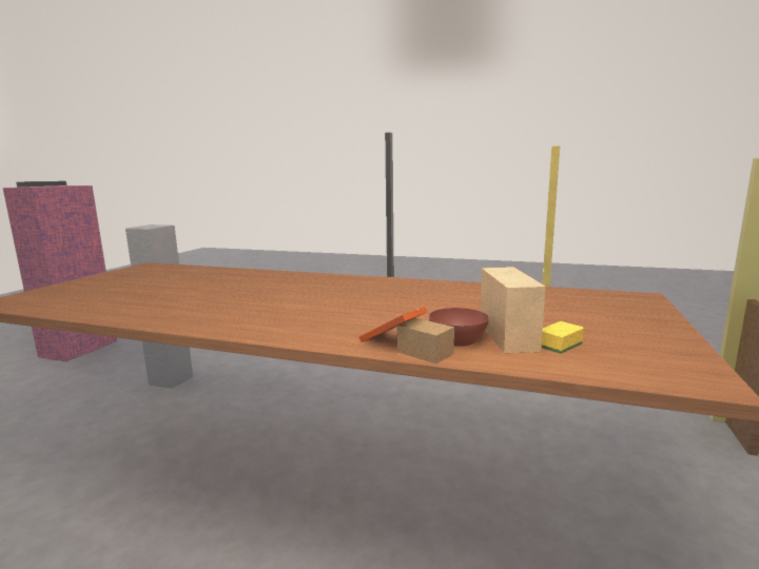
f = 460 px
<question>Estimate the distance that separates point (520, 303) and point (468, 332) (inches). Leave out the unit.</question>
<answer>4.8</answer>
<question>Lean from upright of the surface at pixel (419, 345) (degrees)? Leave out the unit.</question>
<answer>0</answer>
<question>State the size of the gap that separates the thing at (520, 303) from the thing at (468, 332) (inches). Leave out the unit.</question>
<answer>0.4</answer>
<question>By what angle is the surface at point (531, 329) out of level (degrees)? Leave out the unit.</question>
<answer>90</answer>
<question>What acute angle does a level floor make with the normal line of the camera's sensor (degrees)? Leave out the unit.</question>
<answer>14</answer>
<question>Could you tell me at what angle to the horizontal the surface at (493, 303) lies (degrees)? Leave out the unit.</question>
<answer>90</answer>
